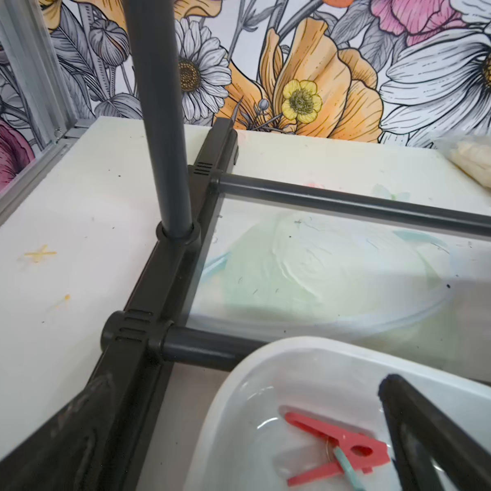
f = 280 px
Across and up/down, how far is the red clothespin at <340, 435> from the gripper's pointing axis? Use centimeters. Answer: Move 4.8 centimeters to the right and 7.0 centimeters down.
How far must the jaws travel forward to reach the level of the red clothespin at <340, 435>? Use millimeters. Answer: The red clothespin at <340, 435> is 26 millimeters ahead.
